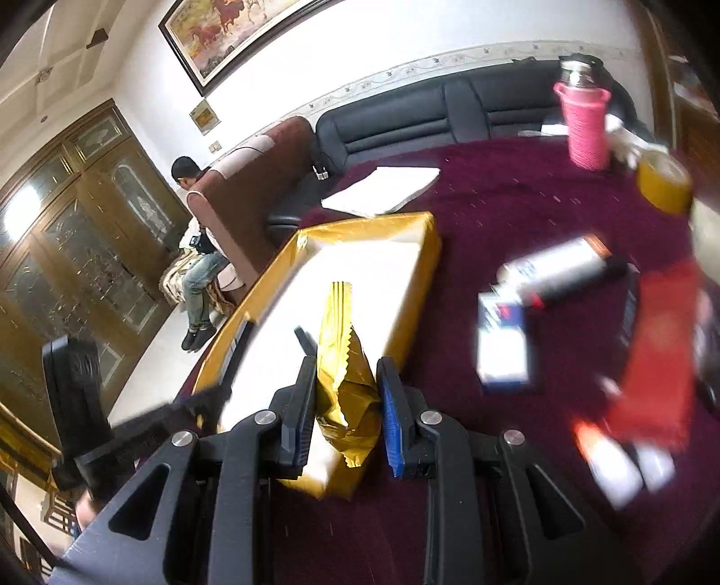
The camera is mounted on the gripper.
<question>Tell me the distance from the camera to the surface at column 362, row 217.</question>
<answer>Depth: 17.8 in.</answer>
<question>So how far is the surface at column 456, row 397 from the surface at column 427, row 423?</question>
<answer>It's about 5.7 in.</answer>
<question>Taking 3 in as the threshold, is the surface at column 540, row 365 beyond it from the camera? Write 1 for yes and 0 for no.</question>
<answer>1</answer>
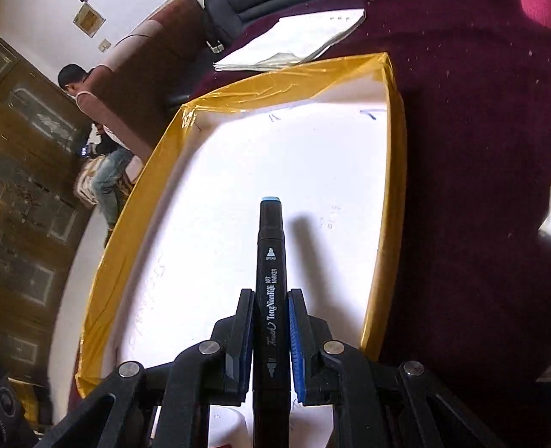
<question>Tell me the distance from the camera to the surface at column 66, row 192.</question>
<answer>Depth: 85.3 in.</answer>
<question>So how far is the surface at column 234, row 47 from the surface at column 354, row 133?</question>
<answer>It's about 13.9 in.</answer>
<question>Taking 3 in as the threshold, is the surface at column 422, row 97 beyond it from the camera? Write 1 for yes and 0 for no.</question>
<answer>1</answer>
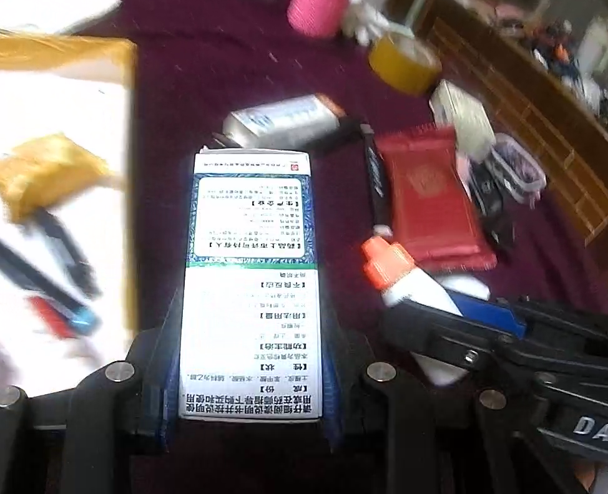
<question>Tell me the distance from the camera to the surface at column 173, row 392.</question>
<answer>Depth: 3.2 in.</answer>
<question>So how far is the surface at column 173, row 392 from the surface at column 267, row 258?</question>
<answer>It's about 1.6 in.</answer>
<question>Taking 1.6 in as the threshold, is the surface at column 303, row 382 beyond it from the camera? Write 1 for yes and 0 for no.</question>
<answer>1</answer>
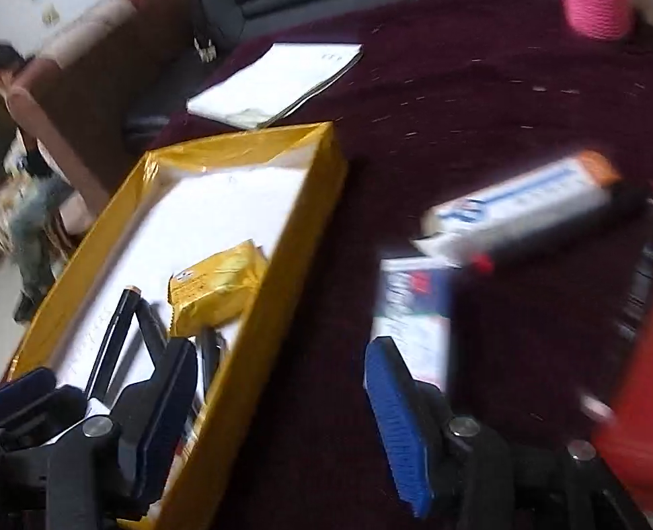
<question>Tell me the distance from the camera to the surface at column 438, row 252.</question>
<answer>Depth: 9.6 in.</answer>
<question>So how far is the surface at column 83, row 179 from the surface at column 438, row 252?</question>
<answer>It's about 53.8 in.</answer>
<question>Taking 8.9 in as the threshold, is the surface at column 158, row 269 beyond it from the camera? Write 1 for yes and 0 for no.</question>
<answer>1</answer>
